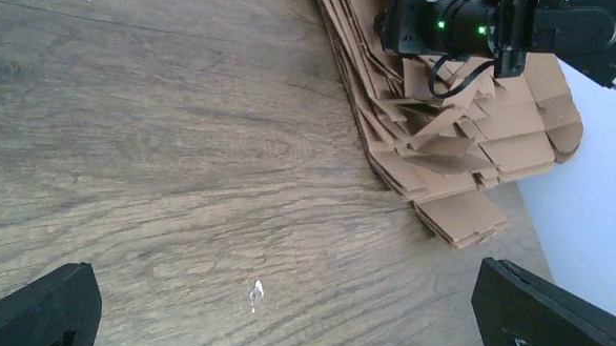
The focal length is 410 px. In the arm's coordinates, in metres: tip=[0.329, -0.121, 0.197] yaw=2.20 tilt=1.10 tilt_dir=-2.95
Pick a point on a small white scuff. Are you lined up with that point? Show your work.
Small white scuff: pixel (257, 292)
Where the gripper would land if lowered straight down: (66, 331)
Gap right in the picture ≈ 0.128 m
Gap up in the picture ≈ 0.032 m
Picture right, in the arm's axes = (cos(yaw), sin(yaw)) = (cos(2.20), sin(2.20)) = (-0.589, 0.808)
Picture up, in the arm's axes = (-sin(yaw), cos(yaw)) = (-0.808, -0.589)
Move = gap right × picture right + gap up × picture up = 0.128 × (-0.589, 0.808) + 0.032 × (-0.808, -0.589) = (-0.101, 0.085) m
Target = tip + move = (0.329, -0.121) + (-0.101, 0.085) = (0.228, -0.036) m
Length of the move = √((-0.101)² + 0.085²) = 0.132 m
Lined up (within 0.02 m)? 0.132 ≥ 0.02, so no
